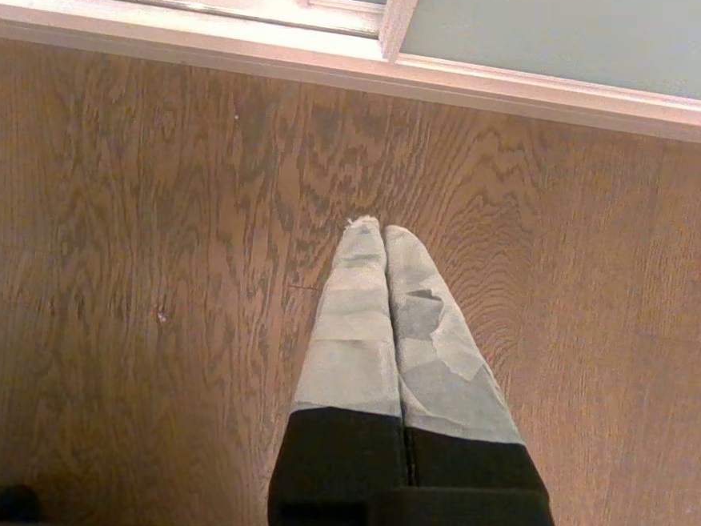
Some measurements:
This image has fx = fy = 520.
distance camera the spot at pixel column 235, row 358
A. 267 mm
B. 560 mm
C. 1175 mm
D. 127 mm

B. 560 mm

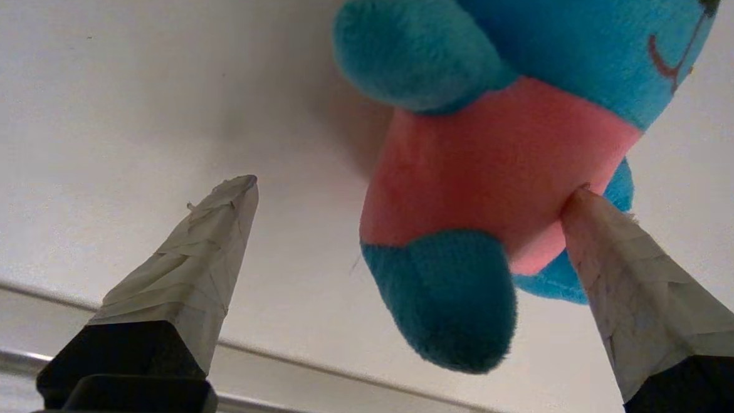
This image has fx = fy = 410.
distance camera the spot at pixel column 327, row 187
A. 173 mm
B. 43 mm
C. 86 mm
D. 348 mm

A. 173 mm

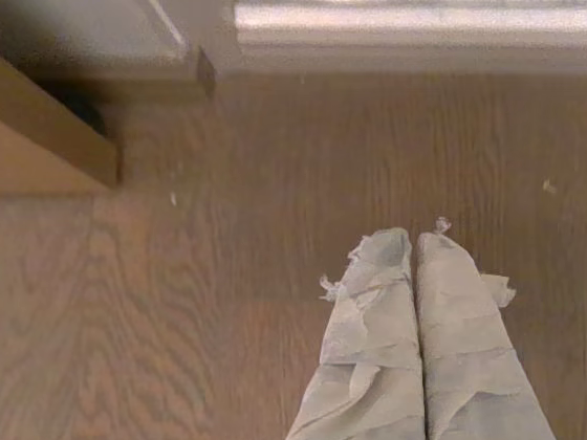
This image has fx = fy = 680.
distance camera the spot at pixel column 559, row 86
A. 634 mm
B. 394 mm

A. 634 mm

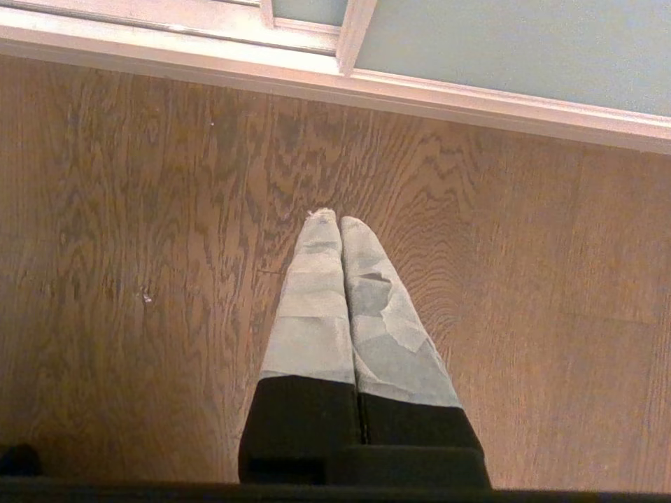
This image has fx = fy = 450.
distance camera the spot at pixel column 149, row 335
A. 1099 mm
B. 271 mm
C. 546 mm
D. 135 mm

C. 546 mm

